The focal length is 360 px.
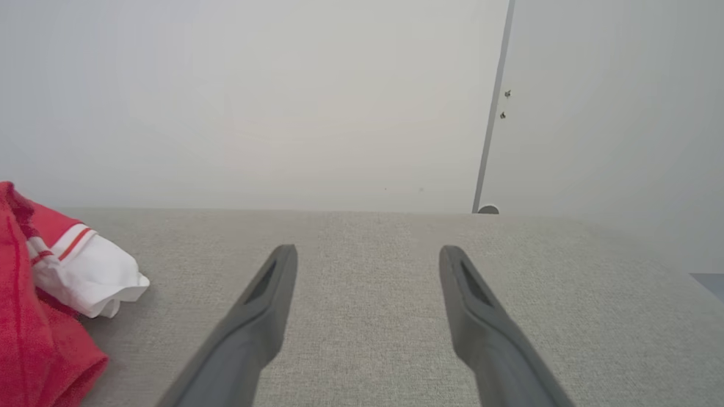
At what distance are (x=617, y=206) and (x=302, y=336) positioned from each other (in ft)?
2.376

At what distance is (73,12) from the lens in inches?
20.18

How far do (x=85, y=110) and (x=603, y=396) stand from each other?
741mm

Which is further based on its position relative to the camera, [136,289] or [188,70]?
[188,70]

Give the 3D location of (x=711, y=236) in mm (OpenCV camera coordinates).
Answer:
(746, 70, 760)

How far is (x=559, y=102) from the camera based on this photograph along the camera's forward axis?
63.0 centimetres

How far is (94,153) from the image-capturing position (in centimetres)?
61.0

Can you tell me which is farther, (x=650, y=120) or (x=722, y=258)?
(x=722, y=258)

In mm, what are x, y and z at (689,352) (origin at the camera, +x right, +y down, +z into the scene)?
(245, 112, 269)

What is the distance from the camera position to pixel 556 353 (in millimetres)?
261

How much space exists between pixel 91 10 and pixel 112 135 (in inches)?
7.42

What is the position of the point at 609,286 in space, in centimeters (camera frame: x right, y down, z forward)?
(22.9, 7.7, 33.8)

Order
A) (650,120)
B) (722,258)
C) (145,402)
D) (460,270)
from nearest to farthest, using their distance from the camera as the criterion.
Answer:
(460,270)
(145,402)
(650,120)
(722,258)

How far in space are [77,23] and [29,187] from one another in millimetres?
317

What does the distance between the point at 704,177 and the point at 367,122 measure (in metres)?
0.674

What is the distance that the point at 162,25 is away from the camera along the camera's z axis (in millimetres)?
524

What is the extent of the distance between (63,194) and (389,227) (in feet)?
1.997

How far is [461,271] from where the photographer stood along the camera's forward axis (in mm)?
96

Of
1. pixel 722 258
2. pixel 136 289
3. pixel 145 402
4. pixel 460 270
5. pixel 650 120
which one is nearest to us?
pixel 460 270

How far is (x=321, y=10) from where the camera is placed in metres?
0.521

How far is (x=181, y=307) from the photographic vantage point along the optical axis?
0.286m

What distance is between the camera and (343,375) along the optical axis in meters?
0.239

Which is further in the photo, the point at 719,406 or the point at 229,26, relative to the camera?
the point at 229,26
